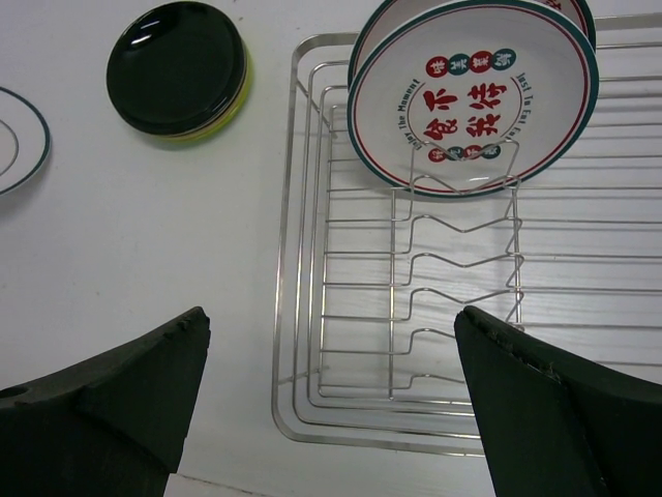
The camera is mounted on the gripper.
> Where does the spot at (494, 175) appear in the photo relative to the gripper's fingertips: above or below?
Above.
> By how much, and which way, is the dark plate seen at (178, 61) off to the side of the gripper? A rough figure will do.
Left by 0.16 m.
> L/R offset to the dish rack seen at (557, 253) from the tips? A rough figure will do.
Right by 0.20 m.
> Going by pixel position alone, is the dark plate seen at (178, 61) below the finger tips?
No.
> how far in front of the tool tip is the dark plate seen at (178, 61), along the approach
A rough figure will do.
0.35 m.
